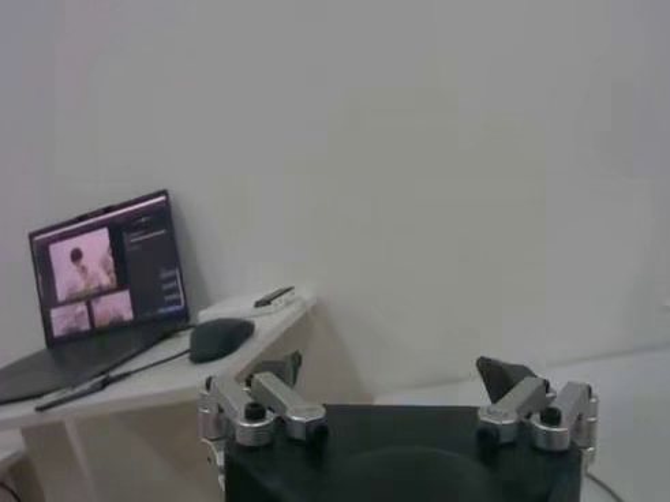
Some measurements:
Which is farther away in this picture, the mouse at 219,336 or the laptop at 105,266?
The laptop.

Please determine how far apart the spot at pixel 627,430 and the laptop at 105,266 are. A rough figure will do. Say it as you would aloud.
Ninety-three centimetres.

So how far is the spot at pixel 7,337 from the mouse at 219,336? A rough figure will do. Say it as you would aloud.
Seventy-nine centimetres.

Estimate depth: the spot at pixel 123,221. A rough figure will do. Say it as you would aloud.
Ninety-one centimetres.

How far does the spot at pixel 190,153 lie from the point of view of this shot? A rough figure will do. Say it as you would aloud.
Eighty-six centimetres.

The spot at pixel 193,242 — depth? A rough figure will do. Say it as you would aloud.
Eighty-nine centimetres.

